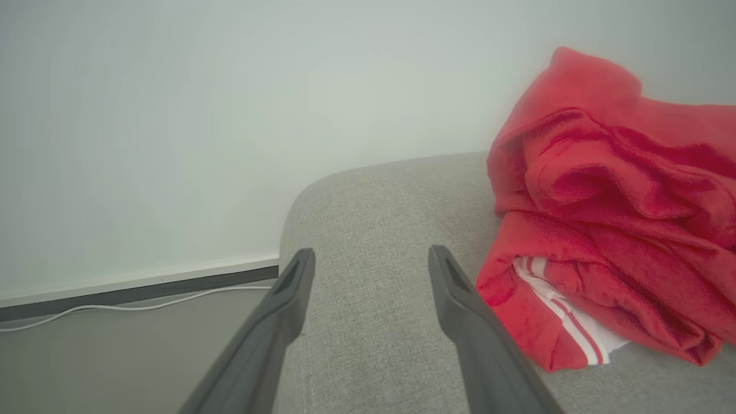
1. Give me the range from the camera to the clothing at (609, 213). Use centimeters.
Somewhere near 14.7 cm.
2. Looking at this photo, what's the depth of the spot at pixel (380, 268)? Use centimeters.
Approximately 22.7 cm.
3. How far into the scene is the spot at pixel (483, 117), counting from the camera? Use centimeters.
Roughly 56.8 cm.
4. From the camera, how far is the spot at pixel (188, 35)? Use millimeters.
Its depth is about 383 mm.
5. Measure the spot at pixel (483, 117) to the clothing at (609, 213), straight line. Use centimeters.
Roughly 48.4 cm.
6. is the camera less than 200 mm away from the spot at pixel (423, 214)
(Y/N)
N
